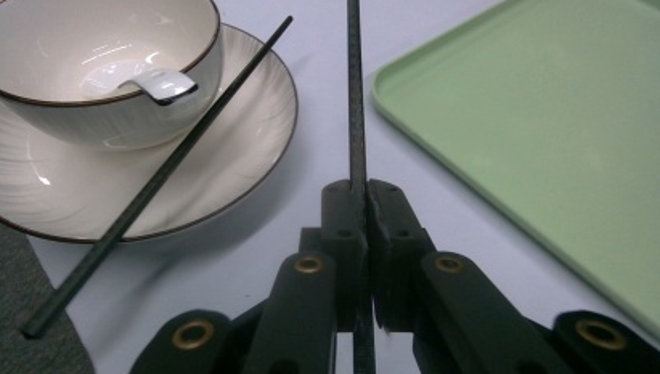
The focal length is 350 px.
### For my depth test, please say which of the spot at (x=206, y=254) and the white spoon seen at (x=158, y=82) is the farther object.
The spot at (x=206, y=254)

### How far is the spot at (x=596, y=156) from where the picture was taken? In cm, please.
Roughly 25.6 cm

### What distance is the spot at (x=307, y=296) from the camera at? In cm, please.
Roughly 6.0 cm

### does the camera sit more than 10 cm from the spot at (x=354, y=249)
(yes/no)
No

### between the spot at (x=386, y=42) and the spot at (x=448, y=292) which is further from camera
The spot at (x=386, y=42)

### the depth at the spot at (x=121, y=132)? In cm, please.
Roughly 16.4 cm

